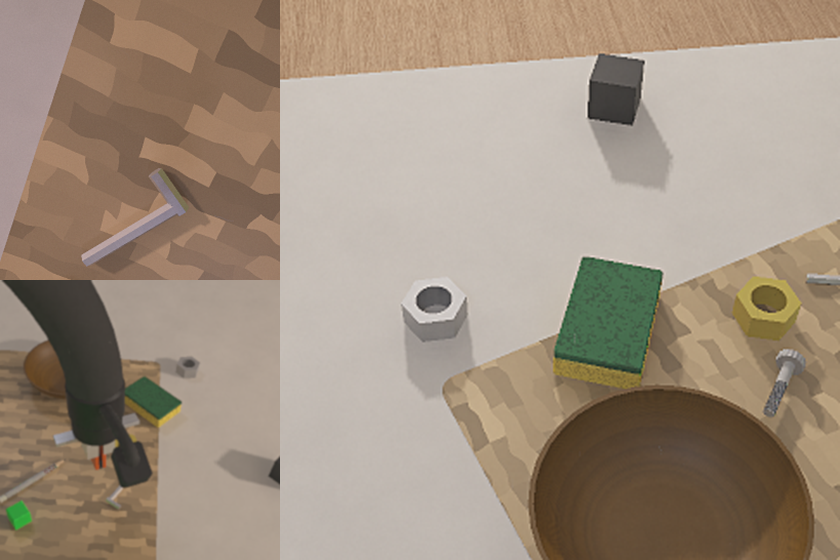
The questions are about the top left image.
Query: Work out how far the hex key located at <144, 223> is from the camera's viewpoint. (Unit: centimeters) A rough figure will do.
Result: 18 centimeters or so.
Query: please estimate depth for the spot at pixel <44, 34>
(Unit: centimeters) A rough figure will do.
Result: I'd say 18 centimeters.
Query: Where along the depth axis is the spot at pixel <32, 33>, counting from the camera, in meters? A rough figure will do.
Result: That's 0.18 meters.
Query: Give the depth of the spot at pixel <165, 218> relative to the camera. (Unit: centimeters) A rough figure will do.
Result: About 18 centimeters from the camera.
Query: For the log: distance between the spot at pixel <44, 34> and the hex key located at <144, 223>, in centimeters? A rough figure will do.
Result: The distance is about 9 centimeters.
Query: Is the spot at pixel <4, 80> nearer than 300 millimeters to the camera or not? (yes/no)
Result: Yes
